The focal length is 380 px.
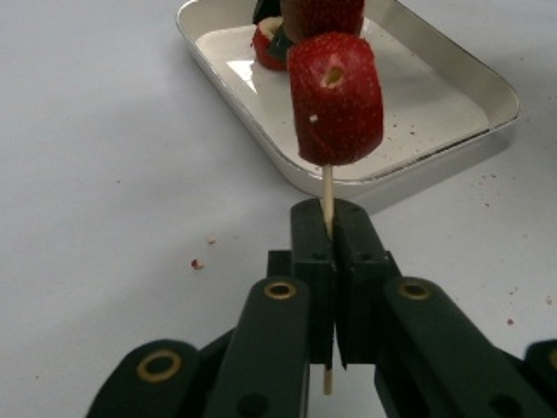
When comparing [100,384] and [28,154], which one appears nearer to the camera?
[100,384]

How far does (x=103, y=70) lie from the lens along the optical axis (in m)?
0.191

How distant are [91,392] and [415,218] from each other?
0.133 m

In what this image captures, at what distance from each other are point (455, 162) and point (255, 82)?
0.362 feet

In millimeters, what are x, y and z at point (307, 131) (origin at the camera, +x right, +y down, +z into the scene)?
(6, -17, 84)

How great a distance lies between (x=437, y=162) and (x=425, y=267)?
0.208 ft

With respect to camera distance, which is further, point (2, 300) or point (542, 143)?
point (542, 143)

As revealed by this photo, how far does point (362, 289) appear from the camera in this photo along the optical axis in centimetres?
7.3

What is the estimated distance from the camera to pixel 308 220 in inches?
3.60

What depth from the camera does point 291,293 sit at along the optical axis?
2.69 inches

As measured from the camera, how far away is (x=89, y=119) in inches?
6.65

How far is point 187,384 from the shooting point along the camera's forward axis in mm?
52

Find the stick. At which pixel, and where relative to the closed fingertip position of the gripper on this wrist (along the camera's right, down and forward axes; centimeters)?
[328,199], offset (0.0, -1.0, -2.2)

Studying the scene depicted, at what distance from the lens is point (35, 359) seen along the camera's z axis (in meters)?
0.109

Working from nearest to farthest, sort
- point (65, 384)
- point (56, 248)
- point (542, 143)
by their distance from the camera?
point (65, 384) → point (56, 248) → point (542, 143)

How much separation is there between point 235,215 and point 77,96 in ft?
0.322

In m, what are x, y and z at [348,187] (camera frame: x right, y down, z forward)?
(0.027, -0.008, 0.146)

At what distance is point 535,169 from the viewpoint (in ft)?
0.638
